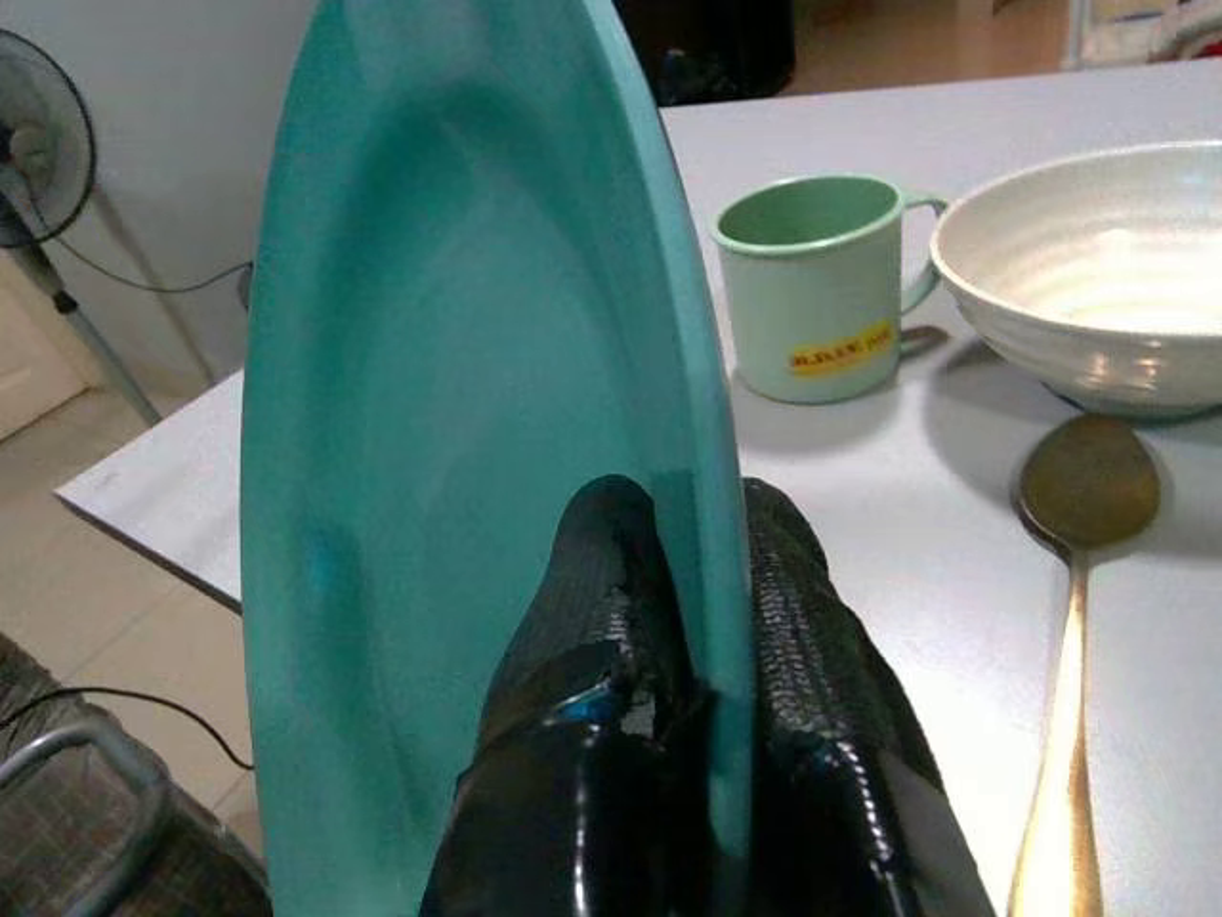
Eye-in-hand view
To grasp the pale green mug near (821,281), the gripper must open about 0.082 meters.
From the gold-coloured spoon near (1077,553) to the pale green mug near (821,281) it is 0.149 meters.
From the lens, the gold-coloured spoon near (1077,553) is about 0.273 meters away.
